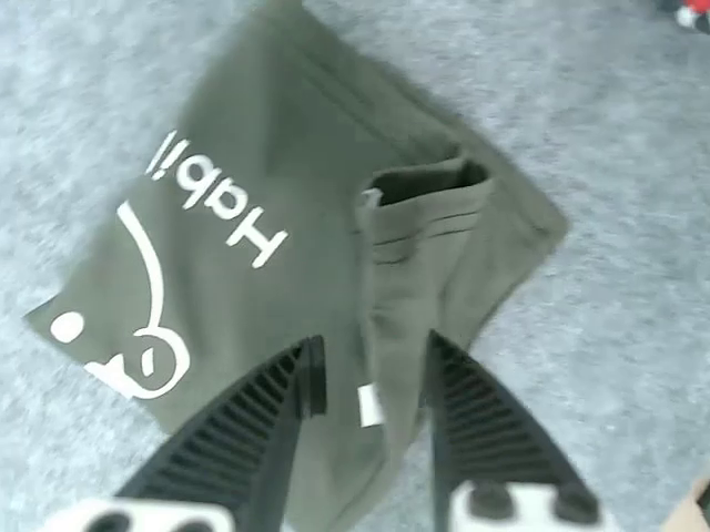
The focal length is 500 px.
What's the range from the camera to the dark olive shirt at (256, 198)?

18.8 cm.

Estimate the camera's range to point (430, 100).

17.4 cm.

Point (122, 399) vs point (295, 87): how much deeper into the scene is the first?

4.4 cm.

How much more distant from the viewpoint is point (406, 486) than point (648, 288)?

3.1 cm.

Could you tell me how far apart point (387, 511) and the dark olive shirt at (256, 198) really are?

14.8 cm.

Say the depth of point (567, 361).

20.2 cm.

